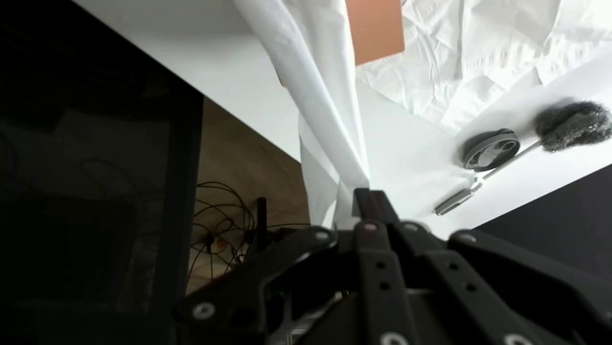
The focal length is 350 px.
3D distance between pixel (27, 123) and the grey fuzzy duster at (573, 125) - 0.780 m
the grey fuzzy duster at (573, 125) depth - 0.509 m
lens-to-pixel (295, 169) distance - 1.675 m
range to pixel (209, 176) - 1.632 m
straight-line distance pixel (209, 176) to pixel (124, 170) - 1.116 m
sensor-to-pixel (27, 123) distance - 0.495 m
